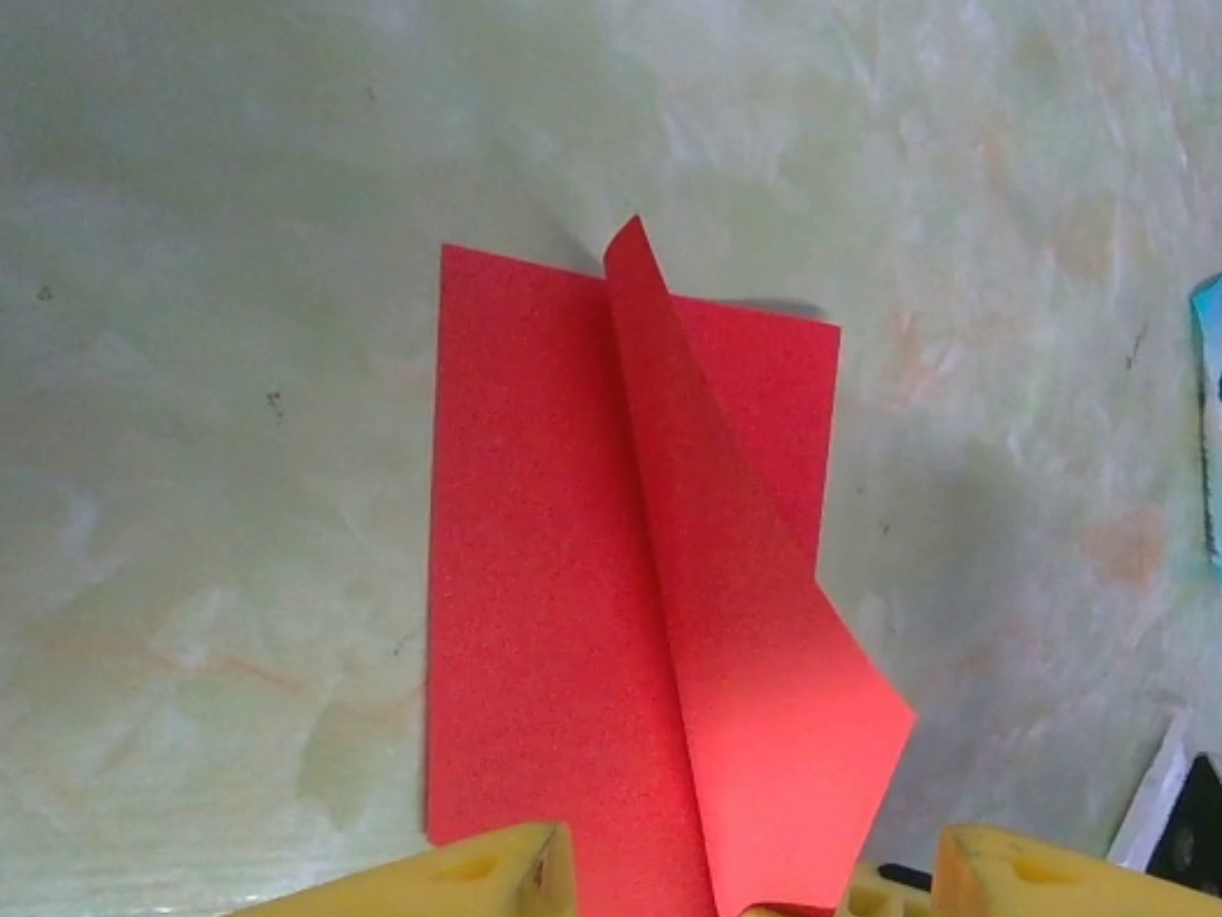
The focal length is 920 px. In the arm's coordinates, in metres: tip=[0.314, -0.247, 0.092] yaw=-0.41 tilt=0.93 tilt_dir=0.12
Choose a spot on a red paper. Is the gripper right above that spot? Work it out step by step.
Red paper: pixel (645, 678)
Going straight down, the gripper lands at: (388, 675)
Error right in the picture ~ 0.055 m
Error up in the picture ~ -0.010 m
Picture right, in the arm's axes = (cos(yaw), sin(yaw)) = (cos(-0.41), sin(-0.41)) = (0.917, -0.399)
Picture up, in the arm's axes = (-sin(yaw), cos(yaw)) = (0.399, 0.917)
Move = error right * picture right + error up * picture up = 0.055 * (0.917, -0.399) + (-0.010) * (0.399, 0.917) = (0.046, -0.031) m
Goal = tip + move = (0.314, -0.247) + (0.046, -0.031) = (0.360, -0.278) m
Length of the move = sqrt(0.046**2 + (-0.031)**2) = 0.055 m
Lined up (within 0.02 m)? 0.055 >= 0.02, so no
